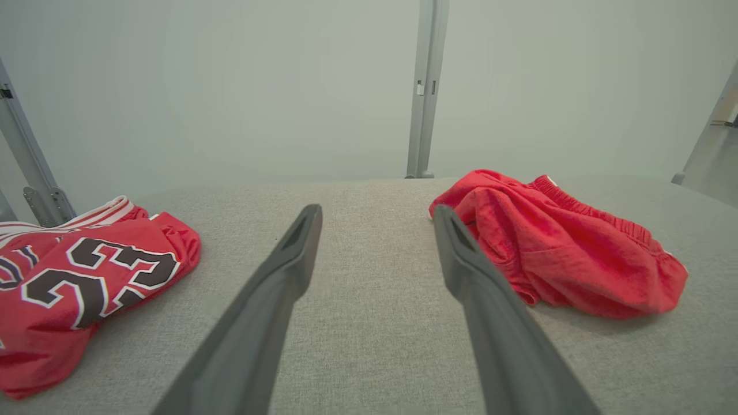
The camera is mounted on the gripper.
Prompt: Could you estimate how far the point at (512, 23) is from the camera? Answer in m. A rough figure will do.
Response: Somewhere near 0.70 m.

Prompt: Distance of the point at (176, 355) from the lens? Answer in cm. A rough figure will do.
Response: 21 cm or so.

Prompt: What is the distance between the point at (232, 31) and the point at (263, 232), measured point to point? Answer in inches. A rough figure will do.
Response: About 21 in.

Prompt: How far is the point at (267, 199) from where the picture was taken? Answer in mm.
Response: Roughly 419 mm from the viewpoint.

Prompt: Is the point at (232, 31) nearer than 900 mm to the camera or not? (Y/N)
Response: Y

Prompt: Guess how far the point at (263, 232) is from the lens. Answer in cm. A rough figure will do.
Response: That's 34 cm.

